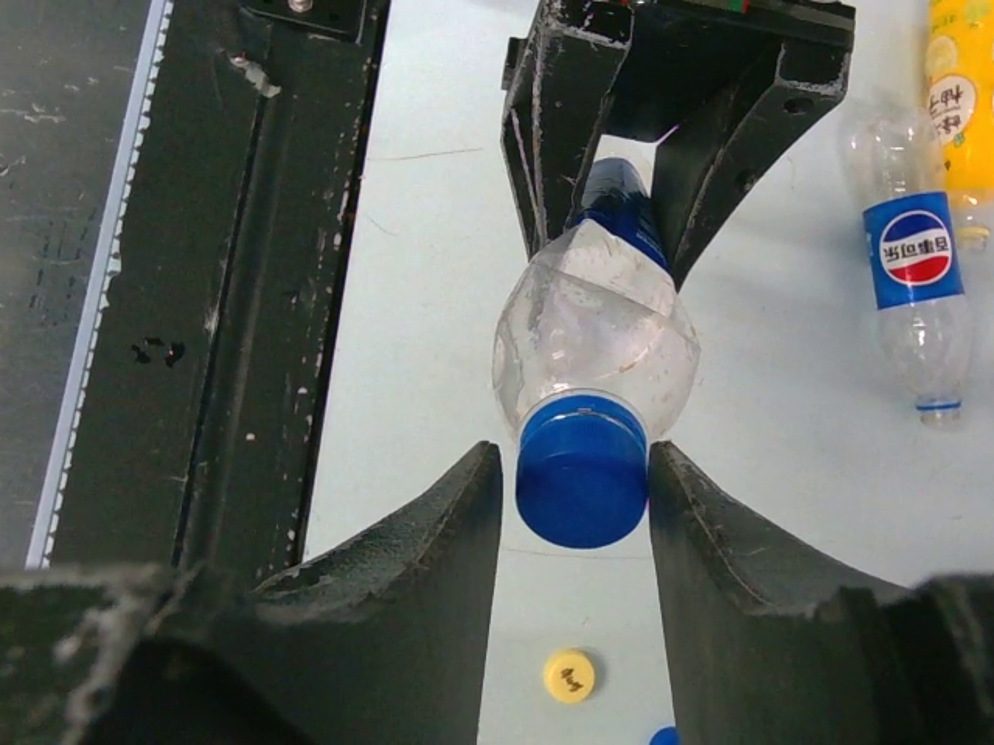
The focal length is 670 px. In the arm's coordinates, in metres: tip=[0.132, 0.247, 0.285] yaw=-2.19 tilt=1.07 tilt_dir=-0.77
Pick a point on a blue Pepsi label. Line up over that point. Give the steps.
Blue Pepsi label: pixel (910, 236)
Spot straight below the gripper: (572, 453)
Offset right in the picture ≈ 0.309 m
Offset up in the picture ≈ 0.165 m
Picture right, in the arm's axes = (cos(yaw), sin(yaw)) = (cos(-2.19), sin(-2.19)) = (-0.580, -0.814)
Picture up, in the arm's axes = (-sin(yaw), cos(yaw)) = (0.814, -0.580)
Move = offset right × picture right + offset up × picture up = 0.309 × (-0.580, -0.814) + 0.165 × (0.814, -0.580) = (-0.045, -0.347) m
Target = tip + move = (0.132, 0.247) + (-0.045, -0.347) = (0.087, -0.100) m
Length of the move = √((-0.045)² + (-0.347)²) = 0.350 m
Lined up before moving (within 0.02 m)? 0.350 ≥ 0.02, so no
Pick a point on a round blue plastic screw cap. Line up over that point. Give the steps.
Round blue plastic screw cap: pixel (581, 469)
Spot straight below the gripper: (572, 453)
Offset right in the picture ≈ -0.001 m
Offset up in the picture ≈ -0.004 m
Picture right, in the arm's axes = (cos(yaw), sin(yaw)) = (cos(-2.19), sin(-2.19)) = (-0.580, -0.814)
Picture up, in the arm's axes = (-sin(yaw), cos(yaw)) = (0.814, -0.580)
Move = offset right × picture right + offset up × picture up = -0.001 × (-0.580, -0.814) + (-0.004) × (0.814, -0.580) = (-0.003, 0.003) m
Target = tip + move = (0.132, 0.247) + (-0.003, 0.003) = (0.129, 0.250) m
Length of the move = √((-0.003)² + 0.003²) = 0.004 m
Lined up before moving (within 0.02 m)? 0.004 < 0.02, so yes
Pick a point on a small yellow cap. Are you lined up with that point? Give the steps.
Small yellow cap: pixel (567, 671)
Spot straight below the gripper: (572, 453)
Offset right in the picture ≈ 0.069 m
Offset up in the picture ≈ -0.121 m
Picture right, in the arm's axes = (cos(yaw), sin(yaw)) = (cos(-2.19), sin(-2.19)) = (-0.580, -0.814)
Picture up, in the arm's axes = (-sin(yaw), cos(yaw)) = (0.814, -0.580)
Move = offset right × picture right + offset up × picture up = 0.069 × (-0.580, -0.814) + (-0.121) × (0.814, -0.580) = (-0.139, 0.014) m
Target = tip + move = (0.132, 0.247) + (-0.139, 0.014) = (-0.007, 0.261) m
Length of the move = √((-0.139)² + 0.014²) = 0.140 m
Lined up (within 0.02 m)? 0.140 ≥ 0.02, so no
